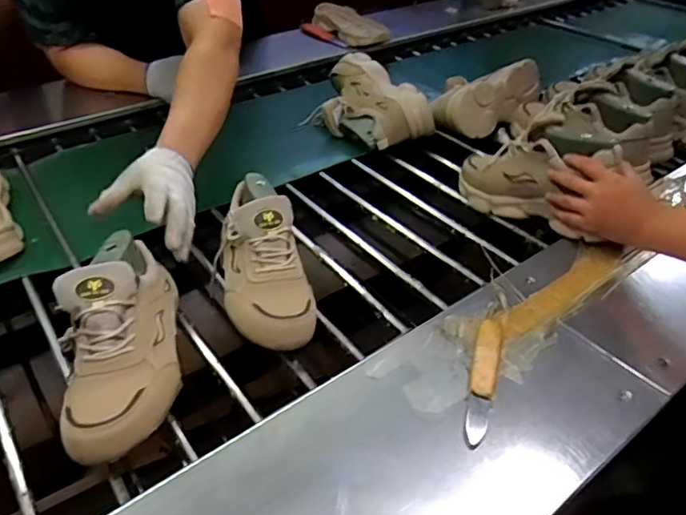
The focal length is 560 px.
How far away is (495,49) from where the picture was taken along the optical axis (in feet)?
5.021

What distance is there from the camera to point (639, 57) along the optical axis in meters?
1.117

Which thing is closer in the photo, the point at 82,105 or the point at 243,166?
the point at 243,166

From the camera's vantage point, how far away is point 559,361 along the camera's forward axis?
1.987 ft

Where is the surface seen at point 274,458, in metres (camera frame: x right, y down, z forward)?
(-0.061, 0.184, 0.523)

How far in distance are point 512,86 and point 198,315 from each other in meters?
0.768

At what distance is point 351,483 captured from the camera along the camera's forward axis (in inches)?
19.63

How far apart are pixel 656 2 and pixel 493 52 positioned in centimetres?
76.0

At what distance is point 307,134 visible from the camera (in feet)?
3.678

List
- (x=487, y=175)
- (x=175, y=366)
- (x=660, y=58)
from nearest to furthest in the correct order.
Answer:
(x=175, y=366) → (x=487, y=175) → (x=660, y=58)

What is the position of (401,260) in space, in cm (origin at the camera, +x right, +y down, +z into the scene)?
(8.9, 0.5, 84.1)

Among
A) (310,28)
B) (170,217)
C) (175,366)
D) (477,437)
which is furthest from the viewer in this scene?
(310,28)

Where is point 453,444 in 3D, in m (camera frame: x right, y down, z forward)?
(0.106, 0.177, 0.533)

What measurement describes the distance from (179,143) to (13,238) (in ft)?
0.897

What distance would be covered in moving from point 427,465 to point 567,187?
0.437m

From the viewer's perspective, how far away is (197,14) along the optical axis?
3.033 feet

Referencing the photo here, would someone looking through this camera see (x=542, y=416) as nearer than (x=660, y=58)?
Yes

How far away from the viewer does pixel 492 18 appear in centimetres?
159.7

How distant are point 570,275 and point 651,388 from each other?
0.184 meters

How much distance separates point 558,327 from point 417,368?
0.573 feet

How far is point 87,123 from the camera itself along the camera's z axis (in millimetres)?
1152

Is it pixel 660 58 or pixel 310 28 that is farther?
pixel 310 28

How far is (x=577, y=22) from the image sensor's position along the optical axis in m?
1.712
